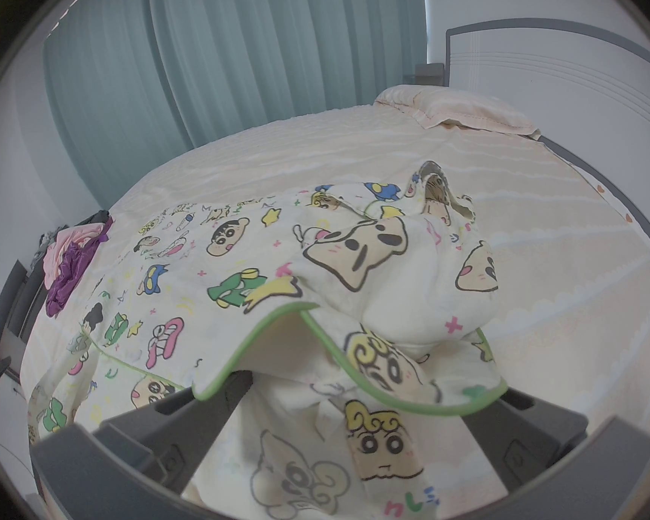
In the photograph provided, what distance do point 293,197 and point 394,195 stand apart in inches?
4.55

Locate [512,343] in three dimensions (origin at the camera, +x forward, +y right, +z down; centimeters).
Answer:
(8.6, 12.0, 5.2)

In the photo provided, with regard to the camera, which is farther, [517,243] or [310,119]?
[310,119]

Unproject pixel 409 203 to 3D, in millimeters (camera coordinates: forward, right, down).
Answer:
(160, 74, -50)

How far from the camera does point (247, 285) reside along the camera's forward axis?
0.492 ft

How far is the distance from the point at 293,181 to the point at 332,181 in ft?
0.20

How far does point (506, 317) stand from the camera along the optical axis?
0.321ft

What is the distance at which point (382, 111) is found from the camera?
632mm

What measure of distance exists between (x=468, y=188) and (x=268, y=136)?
0.64 m

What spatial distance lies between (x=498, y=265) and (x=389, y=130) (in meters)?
0.41

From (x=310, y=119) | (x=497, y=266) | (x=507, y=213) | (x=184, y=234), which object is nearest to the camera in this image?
(x=497, y=266)

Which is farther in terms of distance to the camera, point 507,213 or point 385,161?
point 385,161

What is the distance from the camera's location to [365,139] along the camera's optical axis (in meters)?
0.37

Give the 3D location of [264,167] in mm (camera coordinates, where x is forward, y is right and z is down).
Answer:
(353, -119, -180)

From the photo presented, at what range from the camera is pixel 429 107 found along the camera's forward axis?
41.1 centimetres

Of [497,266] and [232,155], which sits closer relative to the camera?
[497,266]

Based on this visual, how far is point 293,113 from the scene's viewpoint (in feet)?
3.76

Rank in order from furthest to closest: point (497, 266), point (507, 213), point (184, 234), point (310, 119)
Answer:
point (310, 119)
point (184, 234)
point (507, 213)
point (497, 266)

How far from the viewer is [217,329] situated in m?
0.13

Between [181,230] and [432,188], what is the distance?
1.034ft

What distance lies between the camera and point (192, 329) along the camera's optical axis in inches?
5.21

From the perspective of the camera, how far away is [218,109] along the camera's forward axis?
3.498ft

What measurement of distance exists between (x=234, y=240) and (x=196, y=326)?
0.295 feet
